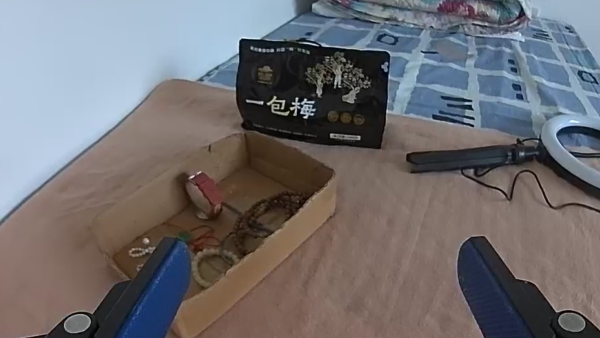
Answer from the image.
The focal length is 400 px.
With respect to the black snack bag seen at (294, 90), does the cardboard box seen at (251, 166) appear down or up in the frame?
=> Down.
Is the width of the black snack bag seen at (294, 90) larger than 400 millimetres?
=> No.
